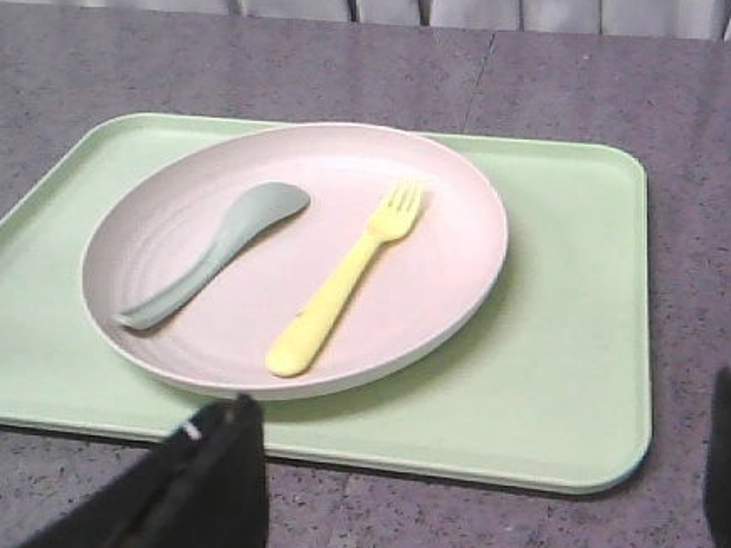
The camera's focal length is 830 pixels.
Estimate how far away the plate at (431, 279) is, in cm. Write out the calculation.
Actual span ≈ 21.7 cm
Edges: (90, 313), (502, 210)
Span in the image = √((502 − 90)² + (313 − 210)²) = 425 px
Distance = focal length × actual span ÷ span in the image = 830 × 21.7 ÷ 425 = 42.4 cm
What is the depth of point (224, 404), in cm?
10.9
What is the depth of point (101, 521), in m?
0.082
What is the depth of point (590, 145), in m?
0.545
